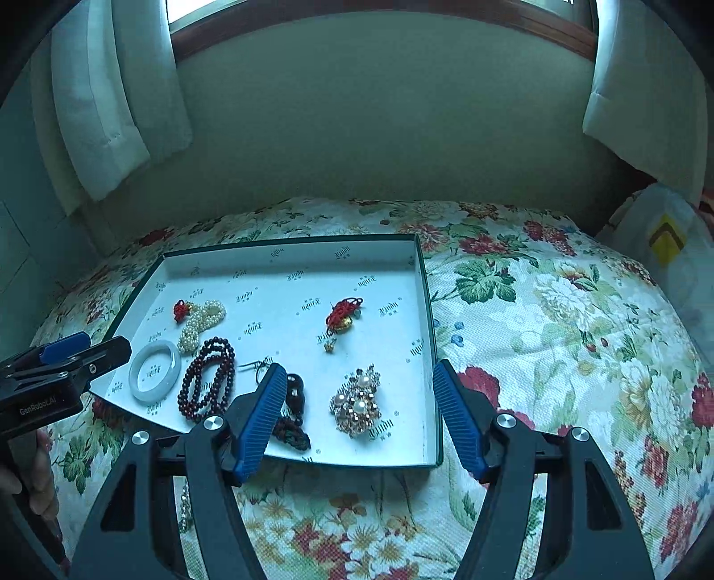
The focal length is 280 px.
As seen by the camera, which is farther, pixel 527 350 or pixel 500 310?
pixel 500 310

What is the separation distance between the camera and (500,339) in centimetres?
21.0

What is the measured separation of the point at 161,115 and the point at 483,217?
0.569 meters

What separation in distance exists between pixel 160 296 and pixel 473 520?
396mm

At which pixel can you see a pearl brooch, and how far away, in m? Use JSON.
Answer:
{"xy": [357, 402], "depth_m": 0.165}

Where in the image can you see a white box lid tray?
[424, 312]

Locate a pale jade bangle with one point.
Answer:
[155, 371]

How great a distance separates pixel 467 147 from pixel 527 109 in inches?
6.10

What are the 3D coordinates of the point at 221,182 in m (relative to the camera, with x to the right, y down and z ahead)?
(-0.271, -0.227, 0.448)

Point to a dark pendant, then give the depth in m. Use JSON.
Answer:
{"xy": [295, 402], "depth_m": 0.176}

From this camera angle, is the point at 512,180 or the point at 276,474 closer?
the point at 276,474

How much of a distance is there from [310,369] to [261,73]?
1.561 ft

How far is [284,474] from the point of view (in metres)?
0.150

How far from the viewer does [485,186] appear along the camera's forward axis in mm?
455

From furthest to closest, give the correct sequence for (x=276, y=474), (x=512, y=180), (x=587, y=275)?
(x=512, y=180) → (x=587, y=275) → (x=276, y=474)

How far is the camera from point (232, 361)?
0.679 ft

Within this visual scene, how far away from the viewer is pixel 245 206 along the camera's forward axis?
478mm

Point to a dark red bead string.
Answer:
(208,379)

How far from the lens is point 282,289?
274 millimetres

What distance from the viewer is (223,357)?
0.677 feet

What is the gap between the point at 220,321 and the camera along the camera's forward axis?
0.249m

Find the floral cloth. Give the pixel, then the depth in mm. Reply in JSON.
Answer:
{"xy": [558, 312], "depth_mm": 222}

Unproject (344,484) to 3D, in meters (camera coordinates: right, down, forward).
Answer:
(-0.011, 0.118, 0.145)
